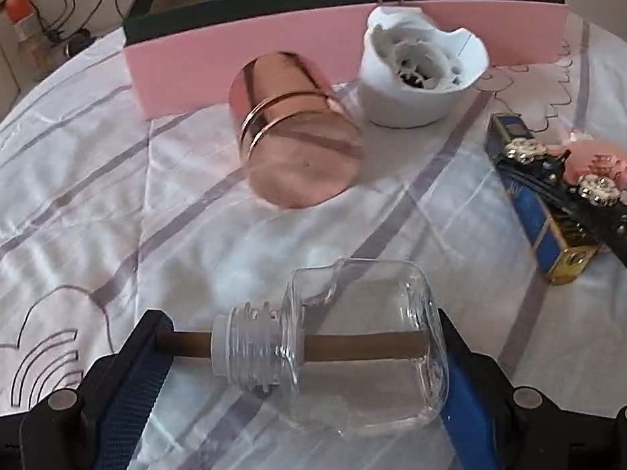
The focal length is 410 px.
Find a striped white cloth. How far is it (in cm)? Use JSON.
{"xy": [90, 215], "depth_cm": 16.3}
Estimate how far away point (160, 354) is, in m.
0.105
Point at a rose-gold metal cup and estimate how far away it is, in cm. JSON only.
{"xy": [302, 149], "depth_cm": 14.4}
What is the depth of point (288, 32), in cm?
19.9
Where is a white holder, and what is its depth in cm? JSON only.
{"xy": [418, 70], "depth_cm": 17.9}
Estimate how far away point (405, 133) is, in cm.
18.6
